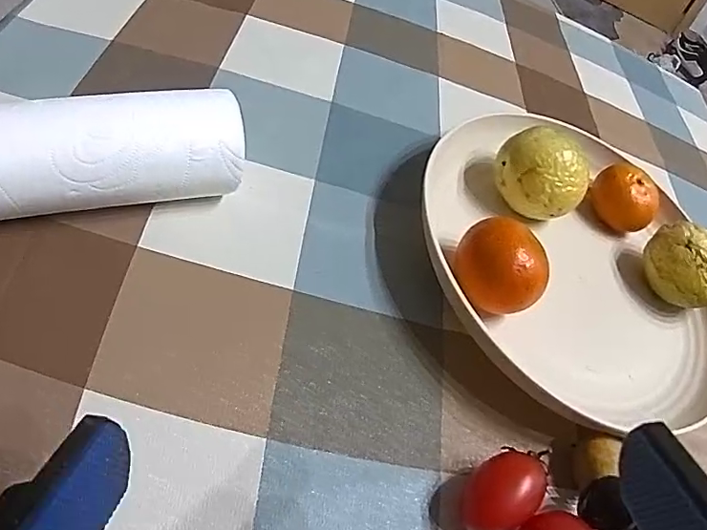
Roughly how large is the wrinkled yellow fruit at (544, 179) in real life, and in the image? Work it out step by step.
True size ≈ 4.7 cm
Edge pixels: (521, 131), (562, 214)
Size in the image = √((562 − 521)² + (214 − 131)²) = 93 px
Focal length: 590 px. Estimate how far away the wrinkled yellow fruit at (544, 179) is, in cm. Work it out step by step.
Distance from the camera = focal length × true size ÷ size in the image = 590 × 4.7 ÷ 93 = 29.8 cm
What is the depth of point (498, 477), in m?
0.188
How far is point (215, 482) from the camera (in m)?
0.179
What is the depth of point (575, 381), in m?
0.253
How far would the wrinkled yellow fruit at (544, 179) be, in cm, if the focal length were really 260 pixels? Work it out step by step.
Distance from the camera = focal length × true size ÷ size in the image = 260 × 4.7 ÷ 93 = 13.1 cm
